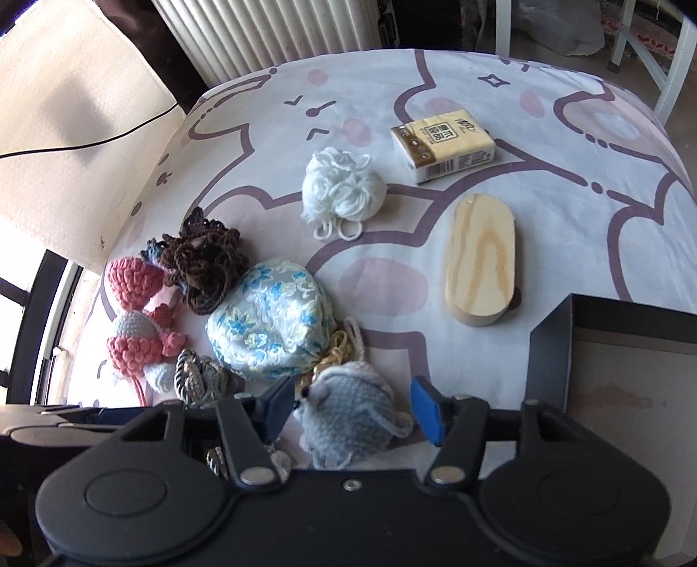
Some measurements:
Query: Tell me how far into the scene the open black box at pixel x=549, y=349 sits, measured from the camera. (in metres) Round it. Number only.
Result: 0.15
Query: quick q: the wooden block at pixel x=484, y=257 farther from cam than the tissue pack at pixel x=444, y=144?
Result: nope
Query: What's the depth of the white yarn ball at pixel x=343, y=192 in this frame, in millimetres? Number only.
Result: 222
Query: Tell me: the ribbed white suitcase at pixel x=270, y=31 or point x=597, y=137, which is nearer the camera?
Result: point x=597, y=137
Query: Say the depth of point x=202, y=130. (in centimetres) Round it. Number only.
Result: 38
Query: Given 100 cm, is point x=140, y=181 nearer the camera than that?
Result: yep
